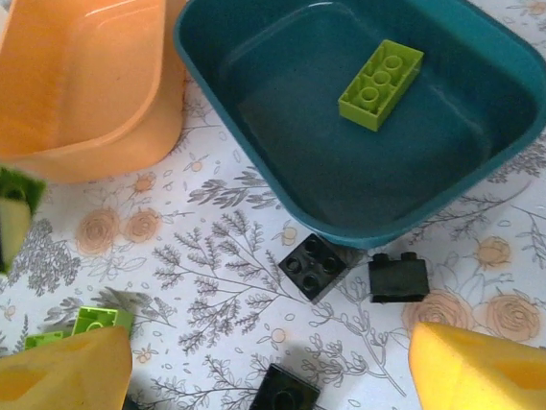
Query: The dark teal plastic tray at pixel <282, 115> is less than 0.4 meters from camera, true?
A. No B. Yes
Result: B
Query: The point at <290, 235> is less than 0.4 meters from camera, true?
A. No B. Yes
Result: B
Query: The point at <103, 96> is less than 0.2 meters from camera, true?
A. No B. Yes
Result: A
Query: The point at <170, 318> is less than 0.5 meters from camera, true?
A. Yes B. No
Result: A
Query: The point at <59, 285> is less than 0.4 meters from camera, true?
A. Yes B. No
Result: A
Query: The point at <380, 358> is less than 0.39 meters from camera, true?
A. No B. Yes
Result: B
